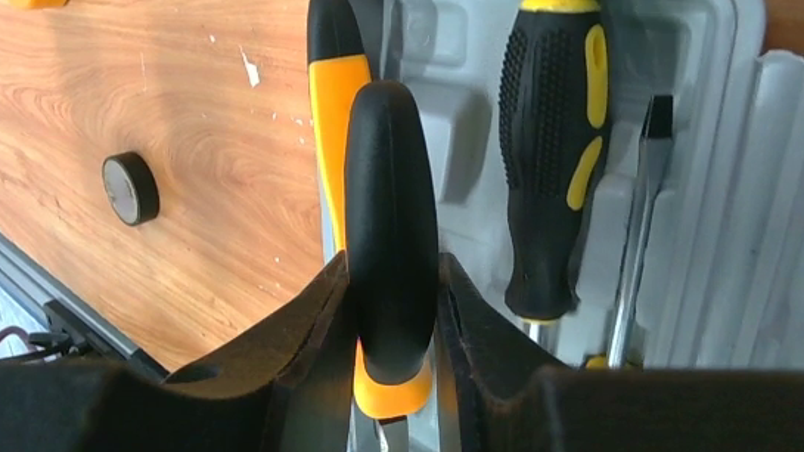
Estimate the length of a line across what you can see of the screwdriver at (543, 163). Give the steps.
Real size ≈ 2.2 cm
Opposite edges: (505, 163), (601, 163)
Size in the image = 601 - 505 = 96 px
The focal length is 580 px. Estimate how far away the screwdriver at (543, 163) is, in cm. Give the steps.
Distance = focal length · real size / size in the image = 580 · 2.2 / 96 = 13.3 cm
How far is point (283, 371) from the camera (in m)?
0.074
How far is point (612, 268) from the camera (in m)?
0.140
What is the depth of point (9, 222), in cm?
54.1
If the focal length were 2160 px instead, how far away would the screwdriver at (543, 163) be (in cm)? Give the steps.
Distance = focal length · real size / size in the image = 2160 · 2.2 / 96 = 49.5 cm
